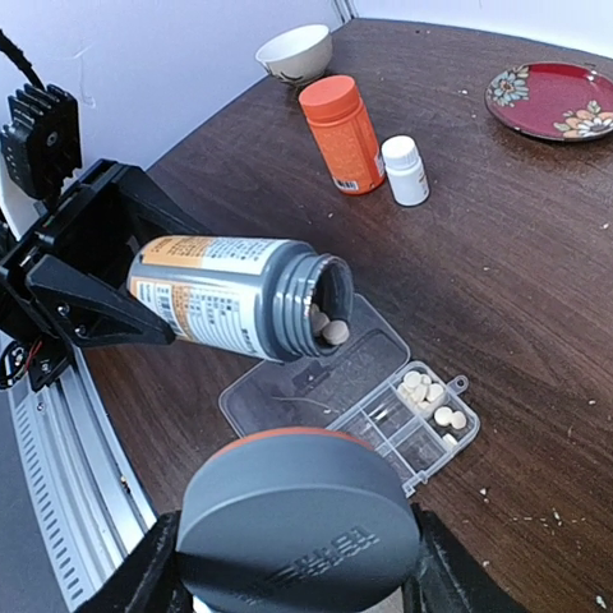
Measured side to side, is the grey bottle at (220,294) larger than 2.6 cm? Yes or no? Yes.
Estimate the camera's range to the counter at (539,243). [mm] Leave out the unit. 301
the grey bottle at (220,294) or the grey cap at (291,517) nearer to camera grey cap
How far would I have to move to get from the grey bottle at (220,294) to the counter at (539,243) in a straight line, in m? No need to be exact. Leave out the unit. 0.26
